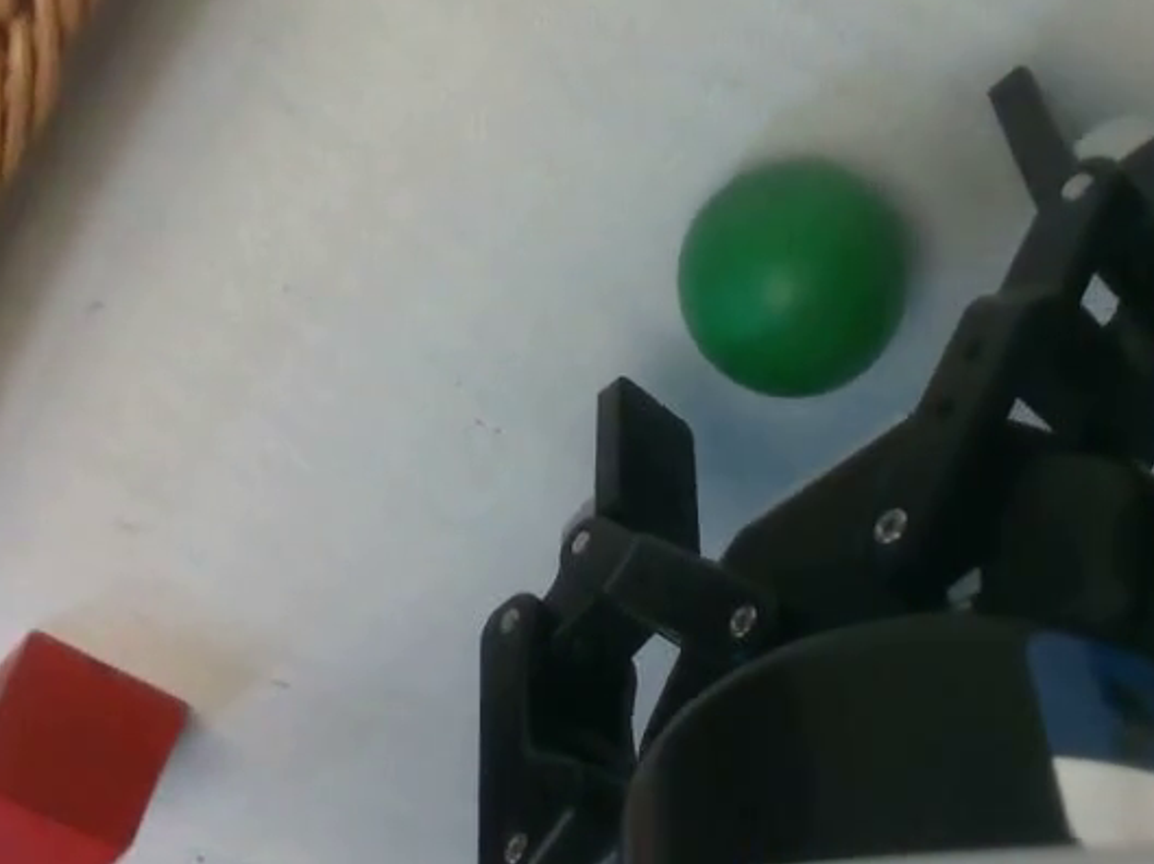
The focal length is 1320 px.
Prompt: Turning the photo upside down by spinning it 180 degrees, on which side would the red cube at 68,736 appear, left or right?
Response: right

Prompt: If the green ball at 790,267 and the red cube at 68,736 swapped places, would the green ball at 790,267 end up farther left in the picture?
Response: yes

